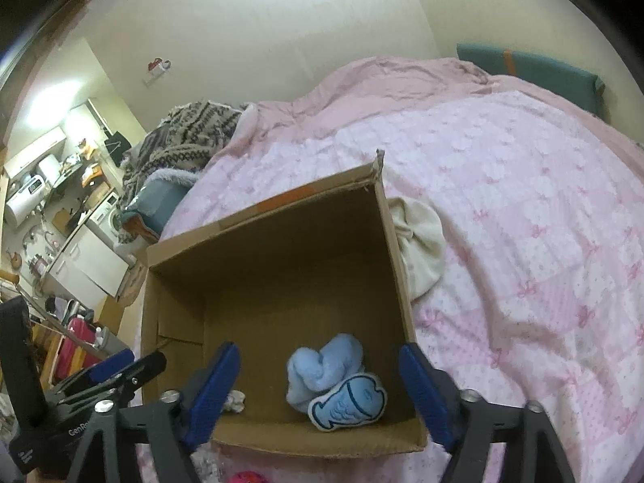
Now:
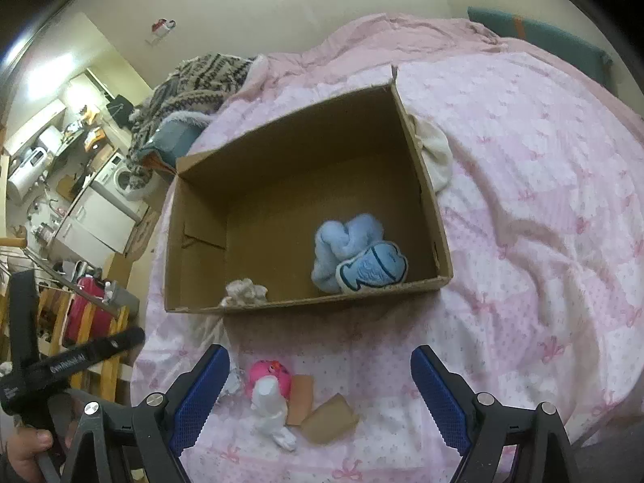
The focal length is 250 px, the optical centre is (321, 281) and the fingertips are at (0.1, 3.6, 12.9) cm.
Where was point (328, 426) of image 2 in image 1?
out of view
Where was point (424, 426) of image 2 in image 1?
out of view
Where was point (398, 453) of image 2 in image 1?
out of view
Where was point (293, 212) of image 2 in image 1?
[269, 318]
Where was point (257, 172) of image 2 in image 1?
[231, 270]
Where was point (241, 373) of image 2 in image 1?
[222, 476]
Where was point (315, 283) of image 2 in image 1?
[290, 404]
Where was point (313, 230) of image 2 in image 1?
[286, 357]
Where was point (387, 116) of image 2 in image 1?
[369, 216]
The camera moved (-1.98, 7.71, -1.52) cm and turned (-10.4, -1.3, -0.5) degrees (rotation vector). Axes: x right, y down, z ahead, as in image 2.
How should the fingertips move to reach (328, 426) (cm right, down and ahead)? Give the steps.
Same point in image 1: out of view, so can't triangulate
Estimated depth ~ 18.9 cm
Right of the camera ~ 0.5 cm
Down from the camera ~ 12.5 cm
From the fingertips = (right, down, depth) - fingertips = (0.5, 12.5, 18.9) - (0.1, 3.6, 12.9) = (0.4, 8.9, 6.0) cm
Between the fingers? no
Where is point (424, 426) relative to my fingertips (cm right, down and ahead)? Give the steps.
Same point in image 1: out of view, so can't triangulate
Estimated depth ~ 15.7 cm
Right of the camera ~ 7.9 cm
Down from the camera ~ 11.3 cm
From the fingertips = (right, down, depth) - fingertips = (7.9, 11.3, 15.7) - (0.1, 3.6, 12.9) = (7.8, 7.7, 2.8) cm
Between the fingers? no
